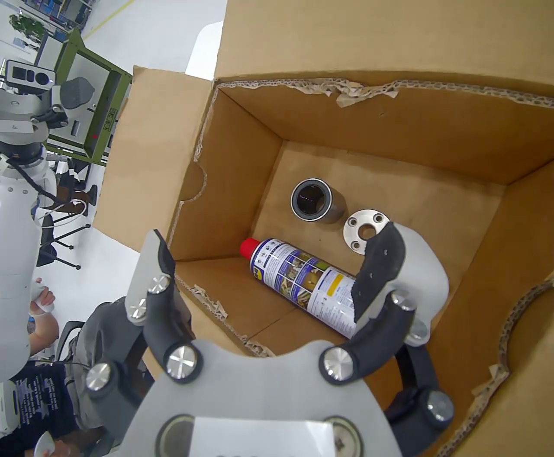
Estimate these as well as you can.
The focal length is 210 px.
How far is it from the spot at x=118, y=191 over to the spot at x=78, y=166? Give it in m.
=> Best guess: 3.07 m.
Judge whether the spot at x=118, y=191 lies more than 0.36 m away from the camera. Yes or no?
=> No
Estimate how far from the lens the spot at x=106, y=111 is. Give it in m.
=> It's roughly 1.34 m from the lens.
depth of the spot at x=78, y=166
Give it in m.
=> It's about 2.43 m away.
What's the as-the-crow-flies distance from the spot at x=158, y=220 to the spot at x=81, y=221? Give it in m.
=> 3.01 m or so.
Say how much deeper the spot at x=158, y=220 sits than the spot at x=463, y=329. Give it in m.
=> The gap is 0.11 m.
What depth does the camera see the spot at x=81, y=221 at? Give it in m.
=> It's about 2.41 m away.
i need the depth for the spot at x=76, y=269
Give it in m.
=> Roughly 2.32 m from the viewpoint.
